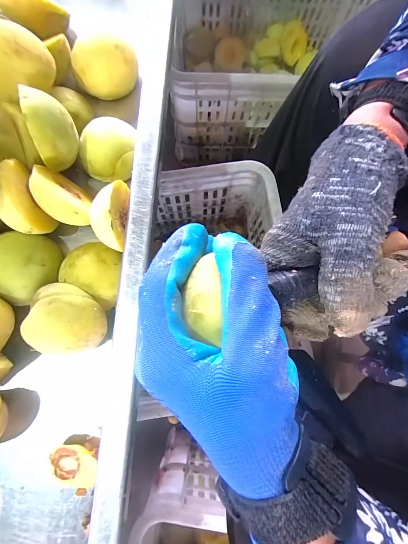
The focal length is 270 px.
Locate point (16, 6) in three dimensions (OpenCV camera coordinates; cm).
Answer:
(-17.6, -25.0, 24.9)

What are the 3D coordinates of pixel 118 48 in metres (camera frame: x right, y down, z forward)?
(-0.084, -0.218, 0.259)

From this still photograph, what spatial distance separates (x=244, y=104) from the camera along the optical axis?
1.695ft

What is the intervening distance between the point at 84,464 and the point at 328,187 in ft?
0.888

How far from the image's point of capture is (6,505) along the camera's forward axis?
0.730 ft

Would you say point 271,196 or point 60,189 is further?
point 271,196

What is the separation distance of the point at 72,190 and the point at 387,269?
0.253 meters

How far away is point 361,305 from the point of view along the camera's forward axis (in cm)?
14.1

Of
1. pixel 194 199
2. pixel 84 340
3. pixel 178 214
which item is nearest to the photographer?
pixel 84 340

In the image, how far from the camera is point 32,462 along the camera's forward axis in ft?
0.753

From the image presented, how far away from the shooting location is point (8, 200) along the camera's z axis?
8.19 inches

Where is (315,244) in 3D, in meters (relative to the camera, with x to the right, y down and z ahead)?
(0.065, -0.016, 0.154)

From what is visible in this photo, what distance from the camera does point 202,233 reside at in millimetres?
162

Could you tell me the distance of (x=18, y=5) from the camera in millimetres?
248

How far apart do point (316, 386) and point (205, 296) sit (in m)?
0.100

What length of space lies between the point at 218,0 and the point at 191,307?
0.792 meters

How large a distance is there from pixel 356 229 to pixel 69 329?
0.688 ft

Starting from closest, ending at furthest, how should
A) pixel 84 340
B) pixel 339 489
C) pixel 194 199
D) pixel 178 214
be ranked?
1. pixel 339 489
2. pixel 84 340
3. pixel 194 199
4. pixel 178 214

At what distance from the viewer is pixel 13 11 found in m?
0.254

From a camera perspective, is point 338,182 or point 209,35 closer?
point 338,182

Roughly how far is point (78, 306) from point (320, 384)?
186 millimetres

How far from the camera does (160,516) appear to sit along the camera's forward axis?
0.314 metres

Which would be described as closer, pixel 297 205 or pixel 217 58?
pixel 297 205
